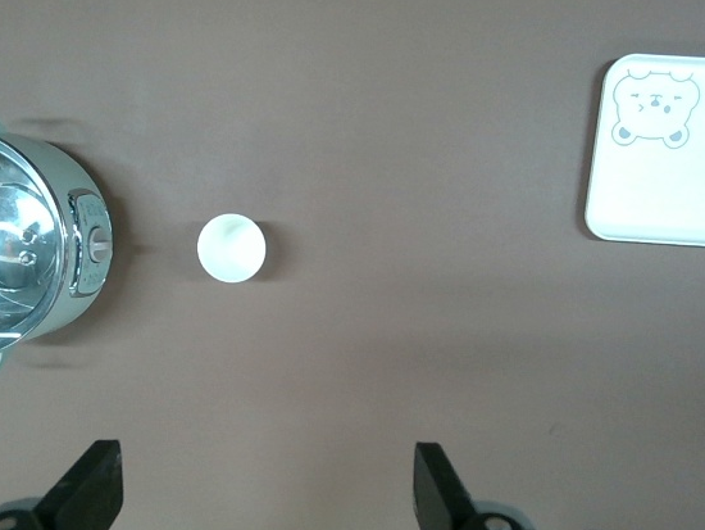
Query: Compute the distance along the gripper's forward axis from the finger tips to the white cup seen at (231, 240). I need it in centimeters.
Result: 40.5 cm
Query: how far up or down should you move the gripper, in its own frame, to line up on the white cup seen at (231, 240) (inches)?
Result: up 2.9 in
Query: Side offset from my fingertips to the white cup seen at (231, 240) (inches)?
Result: left 2.6 in
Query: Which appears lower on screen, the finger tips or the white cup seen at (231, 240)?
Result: the finger tips
